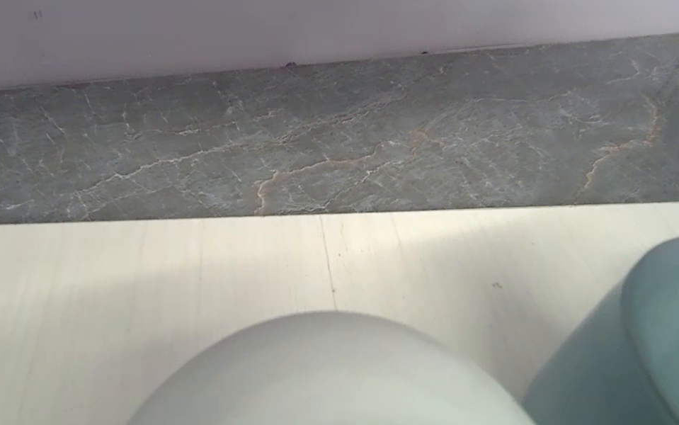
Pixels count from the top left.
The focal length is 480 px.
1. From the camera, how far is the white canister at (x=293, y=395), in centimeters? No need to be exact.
7cm
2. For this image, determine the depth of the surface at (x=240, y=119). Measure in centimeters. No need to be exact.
37cm
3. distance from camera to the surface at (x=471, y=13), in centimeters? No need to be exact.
50cm
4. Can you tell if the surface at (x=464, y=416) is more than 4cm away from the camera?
yes
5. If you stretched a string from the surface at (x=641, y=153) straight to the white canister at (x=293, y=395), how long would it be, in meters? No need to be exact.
0.44m
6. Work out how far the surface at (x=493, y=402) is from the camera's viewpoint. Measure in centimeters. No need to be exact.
7cm
